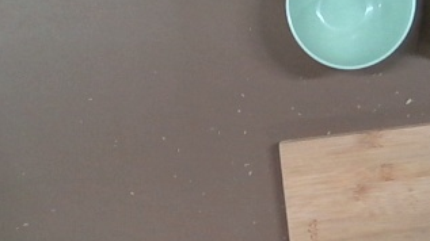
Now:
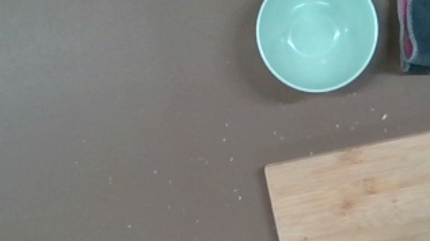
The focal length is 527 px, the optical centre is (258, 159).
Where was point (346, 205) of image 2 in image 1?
[360, 189]
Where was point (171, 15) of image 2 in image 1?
out of view
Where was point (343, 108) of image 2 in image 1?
[367, 89]
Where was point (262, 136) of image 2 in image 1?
[279, 110]
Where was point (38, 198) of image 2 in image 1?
[38, 155]
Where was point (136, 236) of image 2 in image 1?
[138, 203]
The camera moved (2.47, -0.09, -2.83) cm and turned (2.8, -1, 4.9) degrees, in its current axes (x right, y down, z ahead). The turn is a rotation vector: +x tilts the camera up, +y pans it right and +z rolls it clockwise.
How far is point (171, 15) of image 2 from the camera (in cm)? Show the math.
In image 1: out of view, so can't triangulate
Depth by eye ≈ 57.1 cm
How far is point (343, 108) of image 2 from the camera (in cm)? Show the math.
In image 1: (367, 89)
Lens distortion: small
Without the rotation = (367, 89) rotated by (-2.8, 1, -4.9) degrees = (371, 105)
Disparity in x = 371 - 343 = 28 px
Pixels from centre = 371 - 258 = 113 px
Depth = (focal length × move right - pixels from centre × move ahead) / disparity = (527 × 2.47 - 113 × (-2.83)) / 28 = (1301.69 - (-319.79)) / 28 = 1621.48 / 28 = 57.9 cm
